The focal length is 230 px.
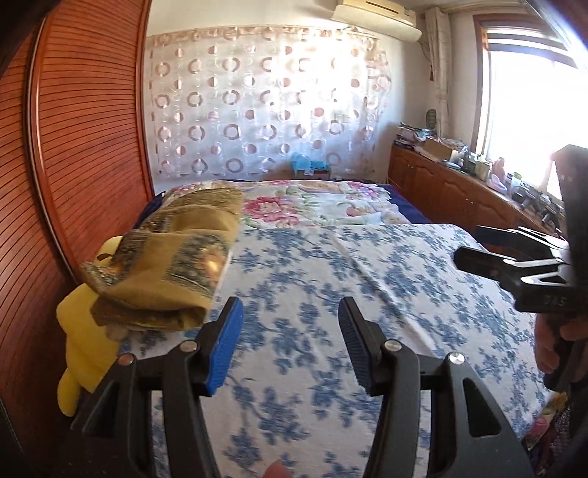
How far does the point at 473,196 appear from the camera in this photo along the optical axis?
1.153 m

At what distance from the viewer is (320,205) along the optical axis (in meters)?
1.152

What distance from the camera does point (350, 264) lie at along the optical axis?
1.197 feet

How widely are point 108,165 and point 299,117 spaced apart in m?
1.618

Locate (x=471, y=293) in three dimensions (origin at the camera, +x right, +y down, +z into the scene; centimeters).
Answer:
(32.2, 8.9, 30.5)

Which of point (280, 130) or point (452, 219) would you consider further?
point (280, 130)

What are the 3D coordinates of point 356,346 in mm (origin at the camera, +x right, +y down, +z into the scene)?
(26, 42, 83)

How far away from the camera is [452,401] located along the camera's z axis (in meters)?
0.043

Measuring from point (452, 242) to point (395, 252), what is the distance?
0.188m

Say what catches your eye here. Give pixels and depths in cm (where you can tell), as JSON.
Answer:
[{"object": "blue-flowered sheet", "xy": [368, 294], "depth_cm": 30.7}, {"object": "red-brown slatted wardrobe", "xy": [81, 147]}, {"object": "pink-flowered quilt", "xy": [323, 206], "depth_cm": 114.4}, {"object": "wooden cabinet", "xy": [459, 195], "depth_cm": 128.6}, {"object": "folded mustard-yellow patterned cloth", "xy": [173, 268], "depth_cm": 22.9}, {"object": "yellow plush toy", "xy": [85, 331]}]

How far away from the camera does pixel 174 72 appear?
4.351ft

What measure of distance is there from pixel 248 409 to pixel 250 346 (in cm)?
7.5

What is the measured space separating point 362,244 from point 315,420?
0.323 m

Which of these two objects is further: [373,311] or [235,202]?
[235,202]

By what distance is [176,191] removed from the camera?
1.194 m

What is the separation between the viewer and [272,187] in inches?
51.55

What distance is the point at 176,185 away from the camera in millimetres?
1908
